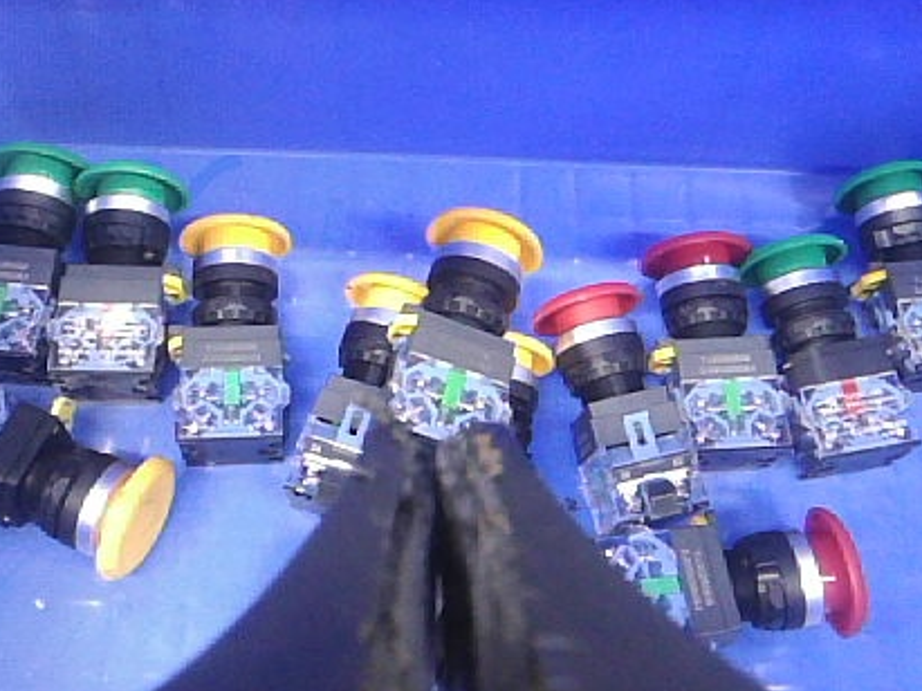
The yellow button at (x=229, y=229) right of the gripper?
Nope.
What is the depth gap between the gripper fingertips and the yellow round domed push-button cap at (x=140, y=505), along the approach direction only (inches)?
7.3in.
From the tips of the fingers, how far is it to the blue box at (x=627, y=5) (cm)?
26.9cm.
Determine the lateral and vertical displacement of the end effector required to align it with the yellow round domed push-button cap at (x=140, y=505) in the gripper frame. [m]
Left by 0.084m, down by 0.113m.
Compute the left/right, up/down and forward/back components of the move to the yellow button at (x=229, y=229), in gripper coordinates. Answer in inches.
Left by 2.5in, down by 2.0in, forward by 10.0in.
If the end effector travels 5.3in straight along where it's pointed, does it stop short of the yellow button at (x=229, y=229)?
Yep.
